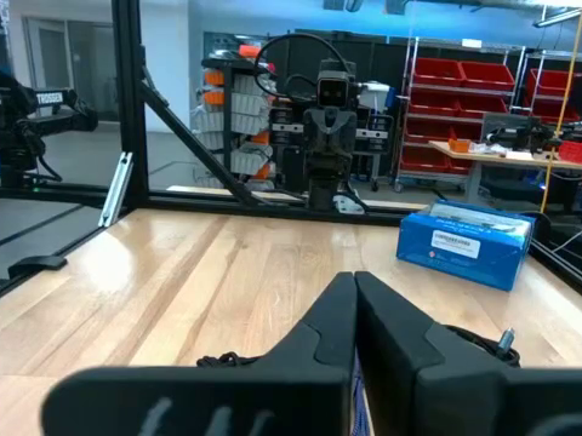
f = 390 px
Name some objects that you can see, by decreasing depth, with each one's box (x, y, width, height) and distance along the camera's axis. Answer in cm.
- red plastic bin: [400, 148, 49, 24], 384.9 cm
- red plastic bin: [450, 124, 31, 18], 374.1 cm
- red plastic bin: [525, 97, 56, 27], 370.7 cm
- red plastic bin: [460, 96, 48, 23], 370.0 cm
- red plastic bin: [409, 92, 51, 24], 369.1 cm
- red plastic bin: [526, 69, 43, 29], 364.2 cm
- red plastic bin: [460, 61, 55, 30], 361.0 cm
- red plastic bin: [413, 58, 53, 29], 360.8 cm
- blue cardboard box: [396, 200, 138, 91], 52.9 cm

